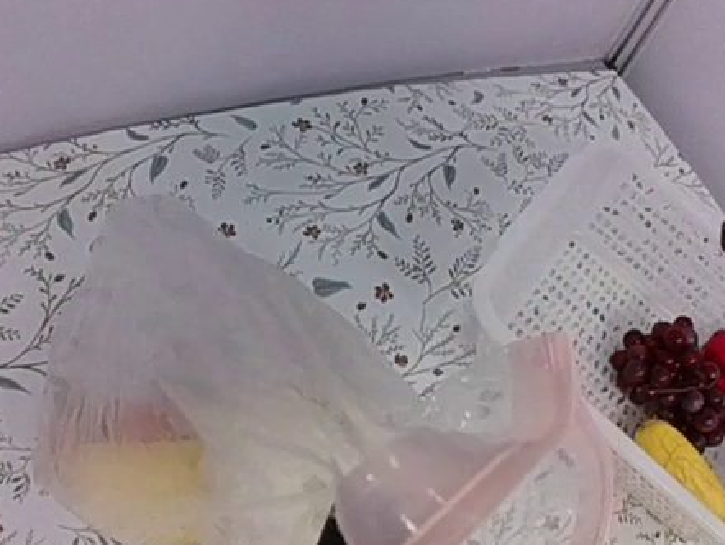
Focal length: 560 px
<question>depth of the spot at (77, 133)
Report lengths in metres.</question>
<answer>0.484 m.</answer>
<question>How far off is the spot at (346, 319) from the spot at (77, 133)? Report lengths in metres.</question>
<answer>0.316 m.</answer>
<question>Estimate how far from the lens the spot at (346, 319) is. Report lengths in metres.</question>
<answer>0.443 m.</answer>
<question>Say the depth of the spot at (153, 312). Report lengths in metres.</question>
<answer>0.377 m.</answer>
